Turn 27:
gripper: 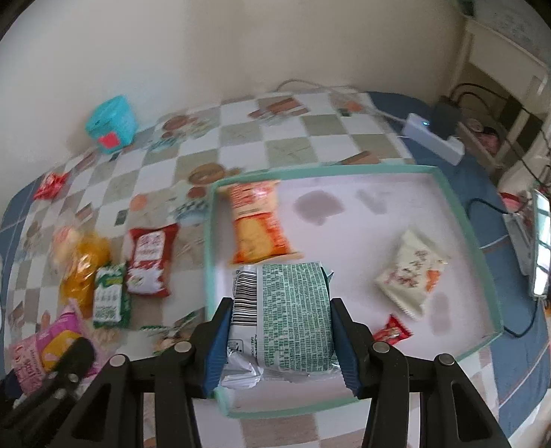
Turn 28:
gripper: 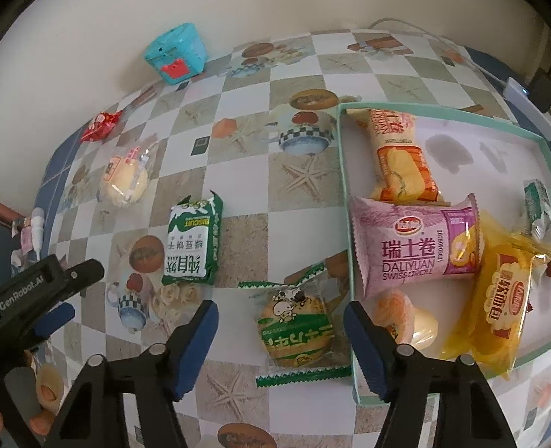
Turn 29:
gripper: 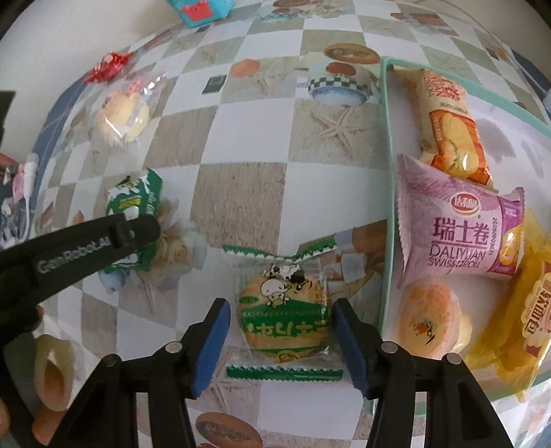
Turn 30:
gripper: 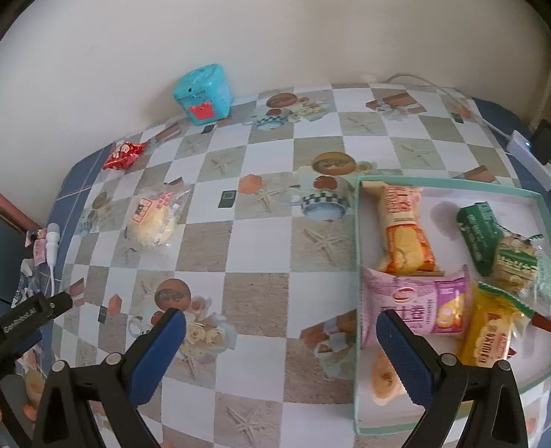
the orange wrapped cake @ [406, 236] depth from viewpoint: 166 millimetres.
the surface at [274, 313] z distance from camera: 199 millimetres.
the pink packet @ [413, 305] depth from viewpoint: 137 millimetres.
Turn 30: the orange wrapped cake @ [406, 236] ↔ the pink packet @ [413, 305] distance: 57 millimetres.
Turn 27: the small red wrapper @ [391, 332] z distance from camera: 163 millimetres.
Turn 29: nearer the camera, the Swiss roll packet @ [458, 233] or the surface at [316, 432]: The Swiss roll packet @ [458, 233].
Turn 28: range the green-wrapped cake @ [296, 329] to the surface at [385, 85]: 273 millimetres.
